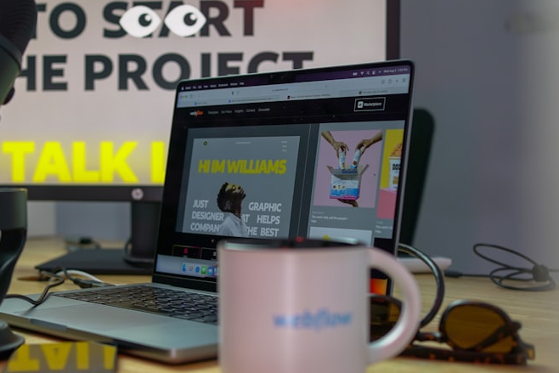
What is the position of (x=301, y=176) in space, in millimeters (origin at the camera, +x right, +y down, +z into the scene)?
(22, -10, 731)

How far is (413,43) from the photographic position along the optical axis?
1771mm

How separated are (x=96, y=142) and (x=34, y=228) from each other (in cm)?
66

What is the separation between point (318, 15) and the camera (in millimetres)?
1134

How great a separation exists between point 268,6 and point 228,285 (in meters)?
0.80

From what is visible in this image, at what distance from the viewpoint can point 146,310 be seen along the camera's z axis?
0.66 m

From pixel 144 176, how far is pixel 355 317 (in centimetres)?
80

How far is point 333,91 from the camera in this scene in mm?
741

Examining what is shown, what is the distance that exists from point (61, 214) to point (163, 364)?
144cm

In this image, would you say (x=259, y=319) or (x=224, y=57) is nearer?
(x=259, y=319)

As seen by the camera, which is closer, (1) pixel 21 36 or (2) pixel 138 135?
(1) pixel 21 36

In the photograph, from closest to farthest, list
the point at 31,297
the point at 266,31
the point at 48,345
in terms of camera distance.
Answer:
the point at 48,345, the point at 31,297, the point at 266,31

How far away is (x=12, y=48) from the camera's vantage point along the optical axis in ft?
1.85

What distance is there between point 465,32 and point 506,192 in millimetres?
379

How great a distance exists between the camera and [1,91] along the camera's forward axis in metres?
0.56

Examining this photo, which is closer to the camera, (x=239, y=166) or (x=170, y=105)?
(x=239, y=166)

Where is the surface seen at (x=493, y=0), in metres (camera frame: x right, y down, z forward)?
(0.48, -0.41, 1.65)

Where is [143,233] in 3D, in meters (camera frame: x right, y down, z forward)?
(-0.22, 0.08, 1.17)

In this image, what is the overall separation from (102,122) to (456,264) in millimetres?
929

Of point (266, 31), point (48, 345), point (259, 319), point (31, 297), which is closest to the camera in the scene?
point (259, 319)

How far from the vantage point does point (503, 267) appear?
1148 millimetres

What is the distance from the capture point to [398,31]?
110 cm

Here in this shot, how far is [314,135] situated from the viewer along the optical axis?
0.74 meters
